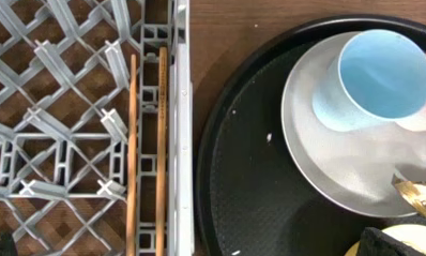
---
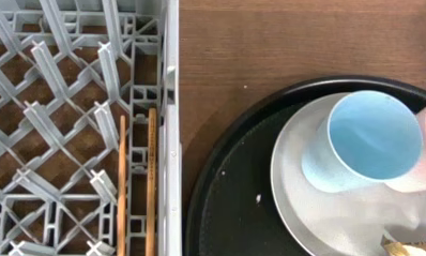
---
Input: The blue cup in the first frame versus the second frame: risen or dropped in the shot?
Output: risen
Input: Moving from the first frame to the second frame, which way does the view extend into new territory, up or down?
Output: up
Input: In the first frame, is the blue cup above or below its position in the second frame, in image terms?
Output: above
